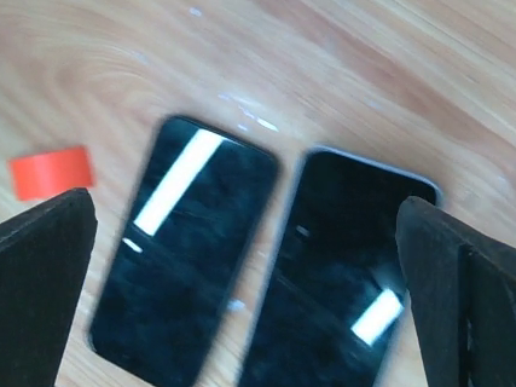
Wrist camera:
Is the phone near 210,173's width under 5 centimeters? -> no
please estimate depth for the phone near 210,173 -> Maybe 27.0 centimeters.
